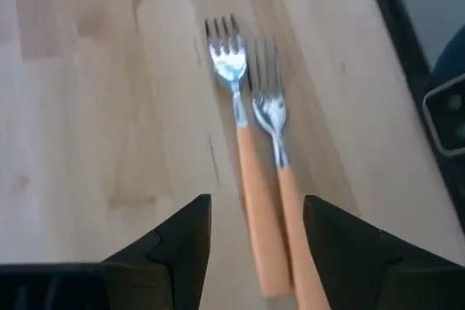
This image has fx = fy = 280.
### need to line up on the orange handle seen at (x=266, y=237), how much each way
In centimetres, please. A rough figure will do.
right 1; down 5

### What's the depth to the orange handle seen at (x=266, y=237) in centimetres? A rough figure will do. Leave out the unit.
18

